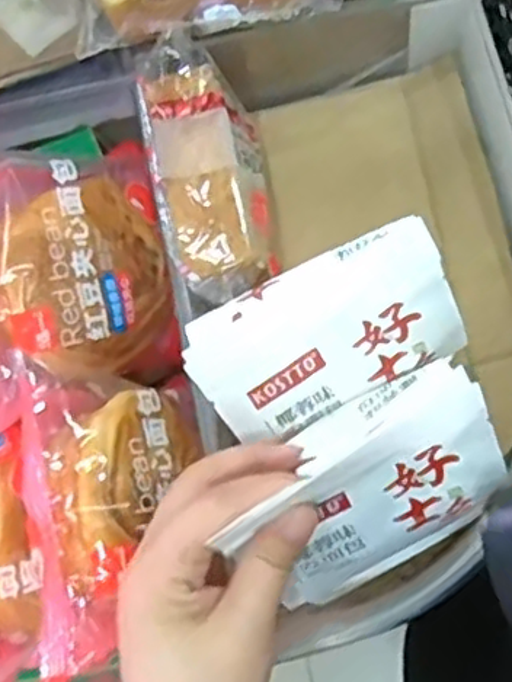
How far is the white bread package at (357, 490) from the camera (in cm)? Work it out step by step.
Edges: (214, 550), (483, 395)
Physical size ≈ 12.7 cm
Size in the image = √((483 - 214)² + (550 - 395)²) = 310 px
Focal length ≈ 820 px
Depth = focal length · physical size / size in the image = 820 · 12.7 / 310 = 33.6 cm
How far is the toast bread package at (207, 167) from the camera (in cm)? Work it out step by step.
Edges: (179, 29), (235, 297)
Physical size ≈ 14.3 cm
Size in the image = √((235 - 179)² + (297 - 29)²) = 274 px
Depth = focal length · physical size / size in the image = 820 · 14.3 / 274 = 42.8 cm
